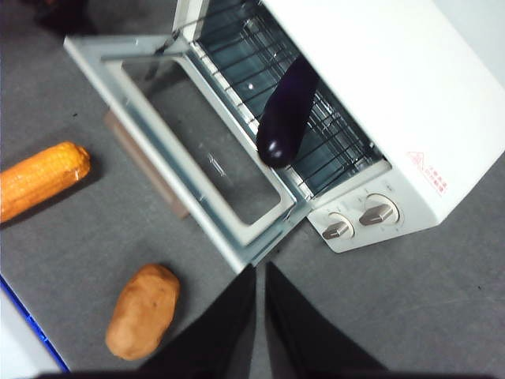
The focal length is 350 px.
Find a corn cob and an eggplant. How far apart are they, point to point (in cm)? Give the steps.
Corn cob: at (39, 180), depth ≈ 35.9 cm
Eggplant: at (286, 114), depth ≈ 38.3 cm
Offset across the image ≈ 25.9 cm
Depth offset = 38.3 − 35.9 = 2.4 cm
Distance = √(offset across the image² + depth offset²) = √(25.9² + 2.4²) = 26.0 cm
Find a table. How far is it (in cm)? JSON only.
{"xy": [410, 317], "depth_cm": 50.6}
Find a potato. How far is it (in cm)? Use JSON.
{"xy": [144, 310], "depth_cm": 34.5}
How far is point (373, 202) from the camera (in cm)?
35.6
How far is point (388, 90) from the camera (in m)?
0.333
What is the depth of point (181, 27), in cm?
44.9
